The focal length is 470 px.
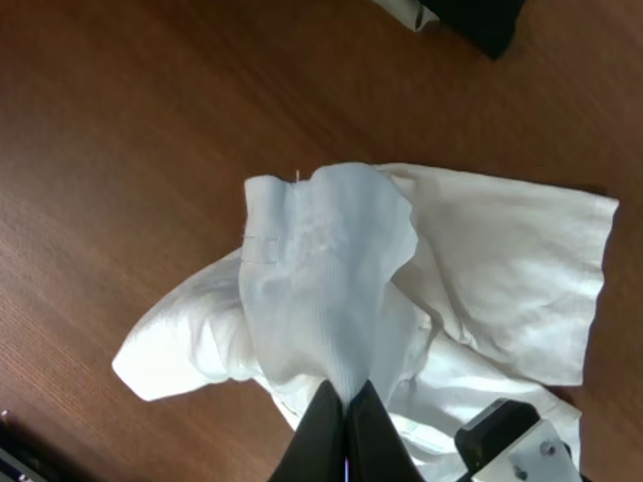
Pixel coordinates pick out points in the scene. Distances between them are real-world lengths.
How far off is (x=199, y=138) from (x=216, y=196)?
48mm

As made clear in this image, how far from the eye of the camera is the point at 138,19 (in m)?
0.376

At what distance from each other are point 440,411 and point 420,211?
0.554ft

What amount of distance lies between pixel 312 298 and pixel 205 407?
31.3cm

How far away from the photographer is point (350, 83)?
38.9 cm

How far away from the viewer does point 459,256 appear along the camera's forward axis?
1.304 ft

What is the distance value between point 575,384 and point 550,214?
0.154m

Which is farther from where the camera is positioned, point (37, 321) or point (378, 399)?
point (37, 321)

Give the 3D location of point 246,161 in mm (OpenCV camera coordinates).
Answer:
(-60, -64, 384)

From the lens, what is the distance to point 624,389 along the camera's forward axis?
412mm

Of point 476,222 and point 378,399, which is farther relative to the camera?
point 476,222

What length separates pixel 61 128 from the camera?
37.4 cm

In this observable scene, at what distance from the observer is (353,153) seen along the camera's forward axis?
390 mm

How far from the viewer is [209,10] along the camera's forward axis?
38.0 cm

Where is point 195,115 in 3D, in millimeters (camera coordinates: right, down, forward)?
(-100, -100, 380)

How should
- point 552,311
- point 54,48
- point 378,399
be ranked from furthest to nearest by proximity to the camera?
point 552,311, point 54,48, point 378,399

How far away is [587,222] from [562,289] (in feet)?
0.207

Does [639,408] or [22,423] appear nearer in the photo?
[22,423]

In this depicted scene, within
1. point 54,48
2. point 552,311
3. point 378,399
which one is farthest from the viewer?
point 552,311

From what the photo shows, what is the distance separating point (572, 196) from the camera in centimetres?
39.8

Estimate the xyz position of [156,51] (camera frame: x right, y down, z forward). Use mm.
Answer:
(-130, -150, 377)

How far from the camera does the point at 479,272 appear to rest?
1.307ft

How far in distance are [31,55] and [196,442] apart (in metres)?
0.328
